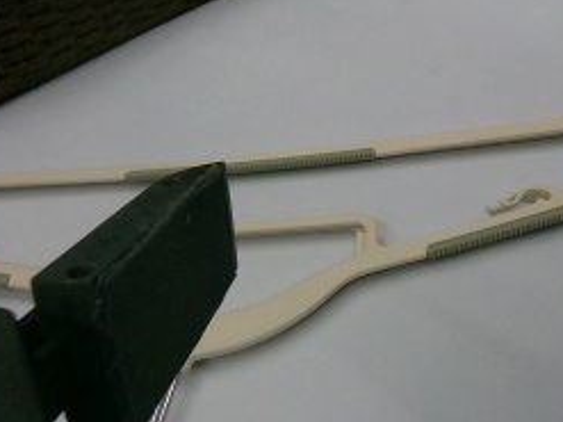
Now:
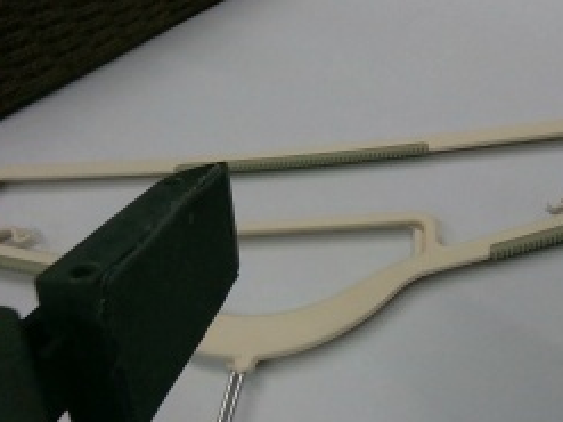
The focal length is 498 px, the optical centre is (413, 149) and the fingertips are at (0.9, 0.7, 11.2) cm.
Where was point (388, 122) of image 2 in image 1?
[339, 128]
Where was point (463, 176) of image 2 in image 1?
[408, 180]
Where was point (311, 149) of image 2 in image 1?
[261, 155]
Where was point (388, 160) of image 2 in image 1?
[336, 166]
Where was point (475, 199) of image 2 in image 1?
[417, 202]
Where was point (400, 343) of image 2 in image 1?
[335, 340]
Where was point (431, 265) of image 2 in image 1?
[370, 265]
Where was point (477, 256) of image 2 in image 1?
[414, 256]
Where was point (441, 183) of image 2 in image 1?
[385, 187]
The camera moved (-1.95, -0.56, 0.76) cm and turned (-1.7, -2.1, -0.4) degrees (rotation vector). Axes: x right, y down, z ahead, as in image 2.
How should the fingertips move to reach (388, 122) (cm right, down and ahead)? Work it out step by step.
In image 1: (339, 128)
Lens distortion: small
Corrected for the turn = (339, 128) rotated by (1.7, 2.1, 0.4) degrees = (358, 113)
Disparity in x = 358 - 388 = -30 px
Pixels from centre = 358 - 413 = -55 px
Depth = (focal length · move right - pixels from centre · move ahead) / disparity = (498 · (-1.95) - (-55) · 0.76) / (-30) = (-971.1 - (-41.8)) / (-30) = -929.3 / (-30) = 31.0 cm
Right of the camera = (x - centre x) · depth / focal length = (388 - 413) · 31.0 / 498 = -1.6 cm
Down from the camera = (y - centre y) · depth / focal length = (122 - 149) · 31.0 / 498 = -1.7 cm
Offset = (right, down, depth) - fingertips = (-1.6, -1.7, 31.0) - (0.9, 0.7, 11.2) = (-2.5, -2.4, 19.8) cm
Between the fingers? no
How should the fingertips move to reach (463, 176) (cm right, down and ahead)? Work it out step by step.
In image 1: (408, 180)
Lens distortion: small
Corrected for the turn = (408, 180) rotated by (1.7, 2.1, 0.4) degrees = (426, 165)
Disparity in x = 426 - 463 = -37 px
Pixels from centre = 426 - 413 = 13 px
Depth = (focal length · move right - pixels from centre · move ahead) / disparity = (498 · (-1.95) - 13 · 0.76) / (-37) = (-971.1 - 9.88) / (-37) = -980.98 / (-37) = 26.5 cm
Right of the camera = (x - centre x) · depth / focal length = (463 - 413) · 26.5 / 498 = 2.7 cm
Down from the camera = (y - centre y) · depth / focal length = (176 - 149) · 26.5 / 498 = 1.4 cm
Offset = (right, down, depth) - fingertips = (2.7, 1.4, 26.5) - (0.9, 0.7, 11.2) = (1.8, 0.7, 15.3) cm
Between the fingers? no
